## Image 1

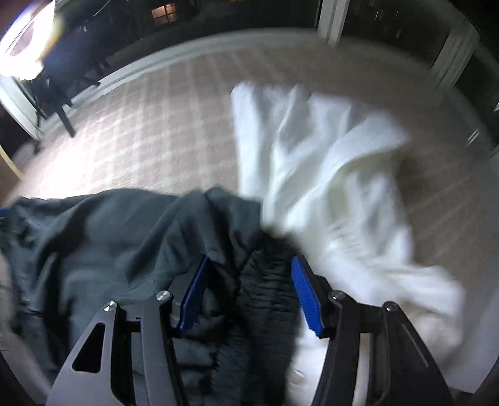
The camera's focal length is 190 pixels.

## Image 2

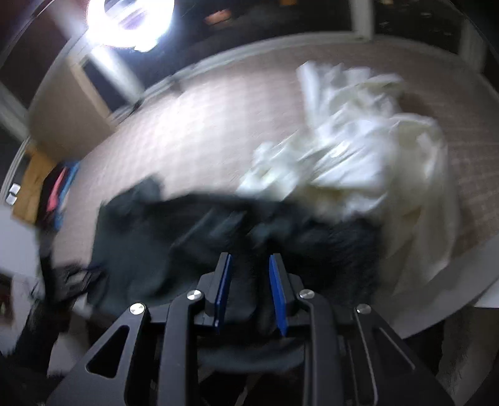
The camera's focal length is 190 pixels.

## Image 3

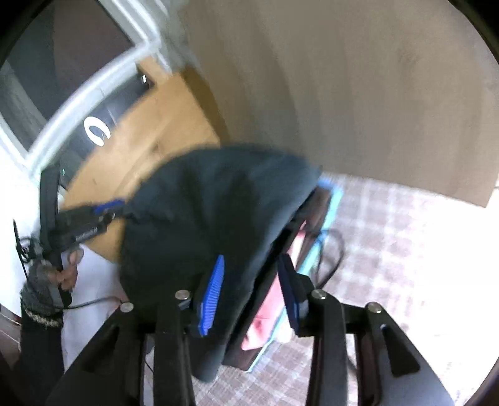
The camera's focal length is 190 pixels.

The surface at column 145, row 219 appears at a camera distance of 22.6 centimetres.
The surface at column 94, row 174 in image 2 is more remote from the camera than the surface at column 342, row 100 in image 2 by 20.8 centimetres.
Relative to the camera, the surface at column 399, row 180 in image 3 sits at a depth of 24.1 centimetres.
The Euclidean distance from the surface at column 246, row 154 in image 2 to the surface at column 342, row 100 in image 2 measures 20.2 centimetres.
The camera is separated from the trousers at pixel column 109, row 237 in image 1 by 16.1 centimetres.
